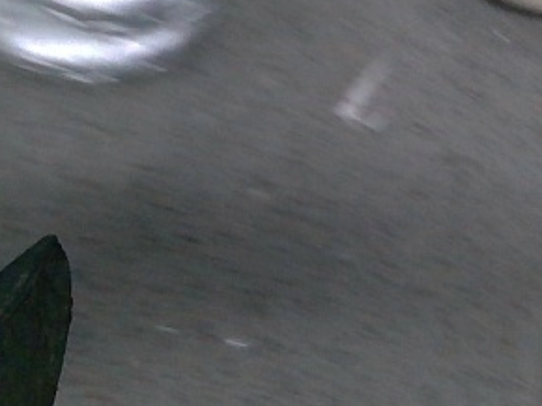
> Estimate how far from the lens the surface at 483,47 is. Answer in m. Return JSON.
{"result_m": 0.315}
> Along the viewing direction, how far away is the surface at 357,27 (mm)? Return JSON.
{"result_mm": 302}
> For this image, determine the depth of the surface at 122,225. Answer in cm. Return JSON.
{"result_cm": 26.2}
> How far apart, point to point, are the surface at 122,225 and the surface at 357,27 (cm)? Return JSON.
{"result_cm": 12.5}
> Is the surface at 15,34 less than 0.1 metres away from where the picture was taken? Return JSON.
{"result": false}
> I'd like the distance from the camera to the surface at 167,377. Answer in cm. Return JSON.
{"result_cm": 25.5}
